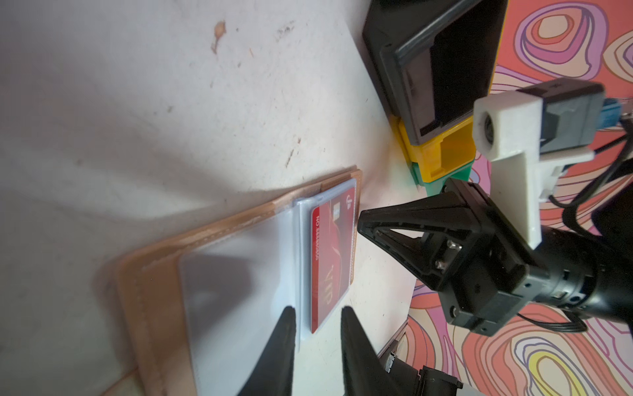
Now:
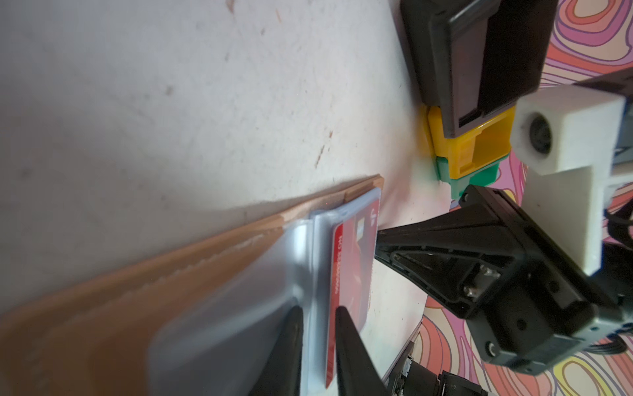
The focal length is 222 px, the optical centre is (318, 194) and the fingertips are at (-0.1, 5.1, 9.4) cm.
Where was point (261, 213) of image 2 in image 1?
[239, 200]
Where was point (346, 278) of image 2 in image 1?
[325, 249]
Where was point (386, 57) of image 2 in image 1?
[350, 78]
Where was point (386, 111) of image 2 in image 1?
[353, 121]
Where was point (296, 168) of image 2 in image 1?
[269, 167]
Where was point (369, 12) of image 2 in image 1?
[332, 43]
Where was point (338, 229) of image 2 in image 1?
[315, 211]
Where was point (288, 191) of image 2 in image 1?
[262, 184]
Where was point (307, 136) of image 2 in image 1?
[277, 142]
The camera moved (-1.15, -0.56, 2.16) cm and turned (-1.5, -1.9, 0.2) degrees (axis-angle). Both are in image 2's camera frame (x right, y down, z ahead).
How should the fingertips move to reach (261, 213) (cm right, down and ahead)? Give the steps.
Match in image 1: (239, 200)
Lens distortion: small
Corrected for the turn = (239, 200) rotated by (1.5, 1.9, -0.2) degrees = (247, 194)
Disparity in y = 194 - 213 = -19 px
Pixels from centre = 194 - 194 = 0 px
Depth = (focal length * move down - pixels from centre * move ahead) / disparity = (222 * (-0.56) - 0 * 2.16) / (-19) = (-124.32 - 0) / (-19) = -124.32 / (-19) = 6.5 cm
Right of the camera = (x - centre x) * depth / focal length = (261 - 318) * 6.5 / 222 = -1.7 cm
Down from the camera = (y - centre y) * depth / focal length = (213 - 194) * 6.5 / 222 = 0.6 cm
Offset = (right, down, depth) - fingertips = (-1.7, 0.6, 6.5) - (-0.1, 5.1, 9.4) = (-1.6, -4.5, -2.9) cm
Is that point where the fingertips would close? no
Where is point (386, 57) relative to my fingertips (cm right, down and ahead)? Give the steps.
Match in image 1: (350, 78)
Lens distortion: small
Corrected for the turn = (350, 78) rotated by (1.5, 1.9, -0.2) degrees = (358, 70)
Disparity in x = 358 - 386 = -28 px
Pixels from centre = 358 - 318 = 40 px
Depth = (focal length * move right - pixels from centre * move ahead) / disparity = (222 * (-1.15) - 40 * 2.16) / (-28) = (-255.3 - 86.4) / (-28) = -341.7 / (-28) = 12.2 cm
Right of the camera ~ 3.7 cm
Down from the camera ~ -7.0 cm
Offset = (right, down, depth) - fingertips = (3.7, -7.0, 12.2) - (-0.1, 5.1, 9.4) = (3.8, -12.1, 2.8) cm
Is that point where the fingertips would close? no
